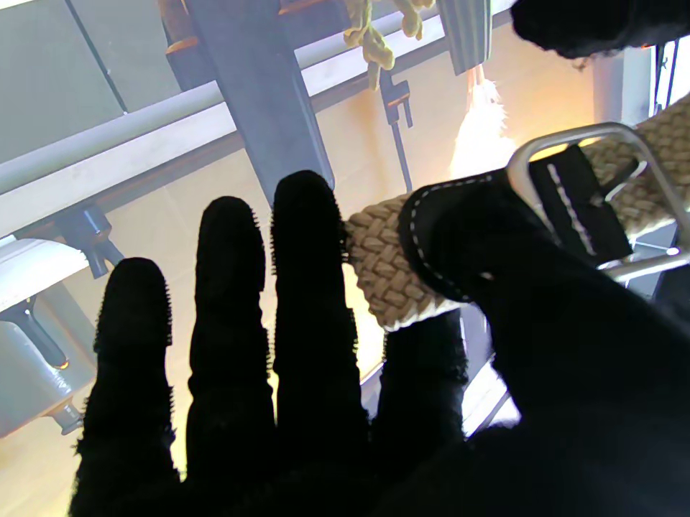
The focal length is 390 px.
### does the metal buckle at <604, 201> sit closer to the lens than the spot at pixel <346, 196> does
yes

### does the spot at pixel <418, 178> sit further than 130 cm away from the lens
no

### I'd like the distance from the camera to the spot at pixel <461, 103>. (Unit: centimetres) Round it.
56 cm

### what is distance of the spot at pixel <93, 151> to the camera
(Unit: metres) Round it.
0.28 m

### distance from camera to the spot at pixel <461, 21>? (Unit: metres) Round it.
0.53 m

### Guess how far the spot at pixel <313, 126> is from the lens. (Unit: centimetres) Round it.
40 cm

